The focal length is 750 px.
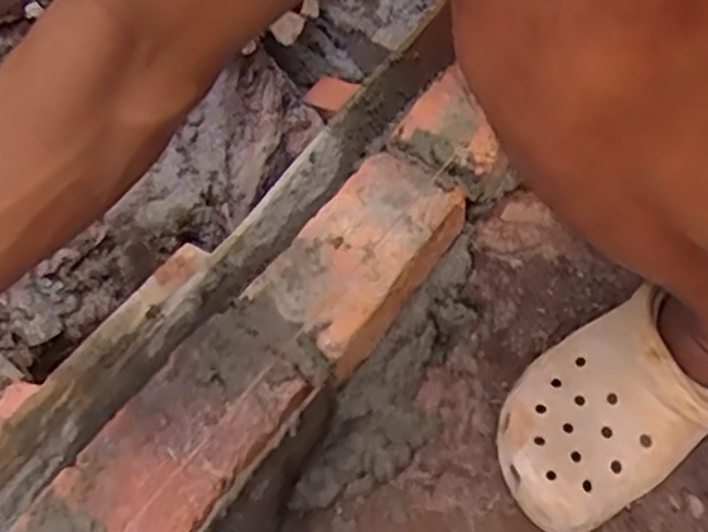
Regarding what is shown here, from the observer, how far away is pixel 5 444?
1.728 feet

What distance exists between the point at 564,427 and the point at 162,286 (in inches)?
12.56

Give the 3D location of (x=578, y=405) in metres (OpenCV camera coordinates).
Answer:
(0.151, 0.093, 0.504)

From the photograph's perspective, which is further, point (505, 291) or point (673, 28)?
point (505, 291)

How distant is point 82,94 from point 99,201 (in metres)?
0.060

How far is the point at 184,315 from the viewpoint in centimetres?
58.4

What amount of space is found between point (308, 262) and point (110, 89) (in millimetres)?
267

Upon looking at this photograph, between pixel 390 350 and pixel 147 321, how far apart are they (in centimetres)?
19.0

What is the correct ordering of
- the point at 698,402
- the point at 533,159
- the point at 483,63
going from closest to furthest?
the point at 483,63 < the point at 533,159 < the point at 698,402

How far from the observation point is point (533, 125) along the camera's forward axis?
0.228 metres

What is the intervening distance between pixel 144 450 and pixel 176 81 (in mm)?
261

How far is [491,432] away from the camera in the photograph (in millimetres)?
570

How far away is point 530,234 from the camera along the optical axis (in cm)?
62.8

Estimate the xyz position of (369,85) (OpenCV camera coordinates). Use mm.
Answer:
(14, -164, 683)

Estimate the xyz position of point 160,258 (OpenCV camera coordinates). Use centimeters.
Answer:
(-20.8, -0.8, 81.6)

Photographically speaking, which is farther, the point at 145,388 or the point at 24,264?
the point at 145,388

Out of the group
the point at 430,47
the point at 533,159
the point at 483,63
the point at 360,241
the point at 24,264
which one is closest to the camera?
the point at 483,63

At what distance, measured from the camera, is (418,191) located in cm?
62.6

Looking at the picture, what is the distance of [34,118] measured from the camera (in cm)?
34.7

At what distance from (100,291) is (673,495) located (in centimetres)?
56.2

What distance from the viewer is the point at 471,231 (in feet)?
2.125

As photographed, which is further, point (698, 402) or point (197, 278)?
point (197, 278)

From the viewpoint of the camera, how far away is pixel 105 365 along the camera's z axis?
1.837 feet
